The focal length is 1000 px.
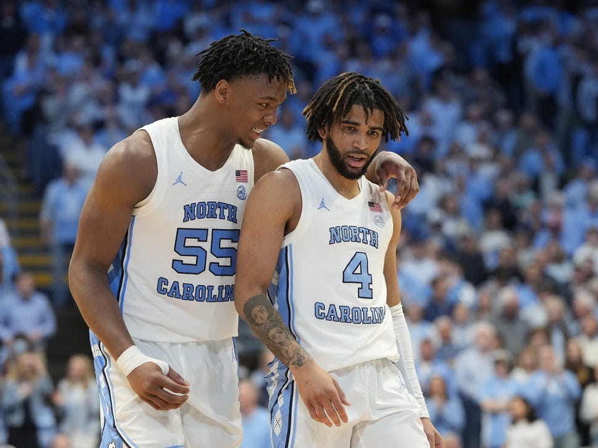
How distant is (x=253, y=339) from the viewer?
13260 millimetres

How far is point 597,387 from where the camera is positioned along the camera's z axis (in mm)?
12349

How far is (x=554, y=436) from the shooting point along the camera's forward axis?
12.3 m

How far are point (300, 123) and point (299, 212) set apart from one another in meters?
12.0

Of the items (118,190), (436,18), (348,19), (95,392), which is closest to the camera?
(118,190)

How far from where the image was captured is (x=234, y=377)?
4958mm

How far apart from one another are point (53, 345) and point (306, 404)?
937 cm

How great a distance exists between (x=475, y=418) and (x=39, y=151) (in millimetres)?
7521

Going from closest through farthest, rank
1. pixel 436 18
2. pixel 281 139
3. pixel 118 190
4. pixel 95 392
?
pixel 118 190 → pixel 95 392 → pixel 281 139 → pixel 436 18

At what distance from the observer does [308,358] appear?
4.45 meters

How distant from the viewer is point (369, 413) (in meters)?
4.60

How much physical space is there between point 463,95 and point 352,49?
2.38 m

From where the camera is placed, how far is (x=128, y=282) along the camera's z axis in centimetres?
480

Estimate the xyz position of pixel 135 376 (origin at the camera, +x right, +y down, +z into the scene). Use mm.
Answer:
(-726, 677, 4431)

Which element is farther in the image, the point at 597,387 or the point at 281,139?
the point at 281,139

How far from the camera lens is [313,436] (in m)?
4.56

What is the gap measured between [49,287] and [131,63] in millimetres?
4260

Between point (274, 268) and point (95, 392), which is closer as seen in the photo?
point (274, 268)

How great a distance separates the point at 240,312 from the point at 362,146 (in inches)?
38.4

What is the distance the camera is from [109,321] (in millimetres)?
4578

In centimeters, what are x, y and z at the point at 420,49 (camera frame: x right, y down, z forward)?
(232, -335, 1913)

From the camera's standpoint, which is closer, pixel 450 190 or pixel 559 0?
pixel 450 190

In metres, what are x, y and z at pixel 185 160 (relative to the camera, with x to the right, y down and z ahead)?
(-0.55, -0.31, 4.81)
